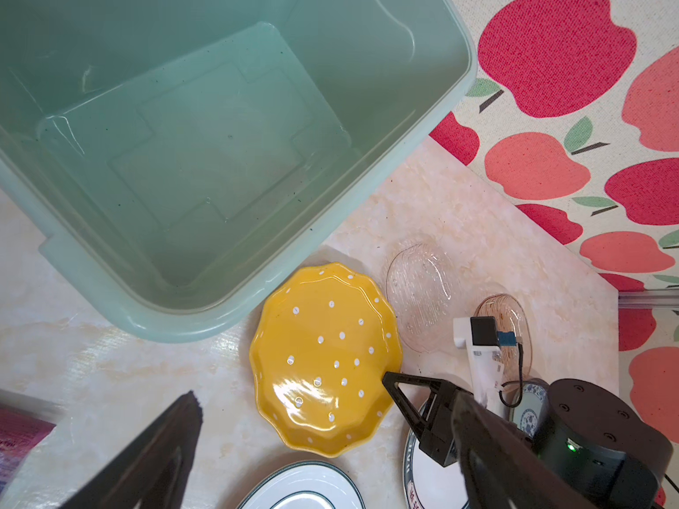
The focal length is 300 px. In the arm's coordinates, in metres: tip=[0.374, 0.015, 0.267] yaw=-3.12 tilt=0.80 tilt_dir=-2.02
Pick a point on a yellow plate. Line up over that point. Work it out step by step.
Yellow plate: at (324, 349)
Where the gripper would land: (220, 342)
Gap right in the picture ≈ 0.121 m
Gap up in the picture ≈ -0.012 m
Picture right, in the arm's axes = (cos(yaw), sin(yaw)) = (cos(-3.12), sin(-3.12)) = (-1.000, -0.022)
Picture up, in the arm's axes = (-sin(yaw), cos(yaw)) = (0.022, -1.000)
Move = gap right · picture right + gap up · picture up = 0.121 · (-1.000, -0.022) + (-0.012) · (0.022, -1.000) = (-0.121, 0.009) m
New position = tip + move = (0.374, 0.015) + (-0.121, 0.009) = (0.253, 0.024) m
Distance to move = √((-0.121)² + 0.009²) = 0.121 m
Already lined up (within 0.02 m)? 0.121 ≥ 0.02, so no
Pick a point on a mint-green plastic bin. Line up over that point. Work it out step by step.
Mint-green plastic bin: at (186, 119)
Where the gripper would land: (220, 342)
Gap right in the picture ≈ -0.055 m
Gap up in the picture ≈ 0.232 m
Picture right, in the arm's axes = (cos(yaw), sin(yaw)) = (cos(-3.12), sin(-3.12)) = (-1.000, -0.022)
Picture up, in the arm's axes = (-sin(yaw), cos(yaw)) = (0.022, -1.000)
Move = gap right · picture right + gap up · picture up = -0.055 · (-1.000, -0.022) + 0.232 · (0.022, -1.000) = (0.060, -0.231) m
New position = tip + move = (0.374, 0.015) + (0.060, -0.231) = (0.434, -0.216) m
Distance to move = √(0.060² + (-0.231)²) = 0.239 m
Already lined up (within 0.02 m)? 0.239 ≥ 0.02, so no
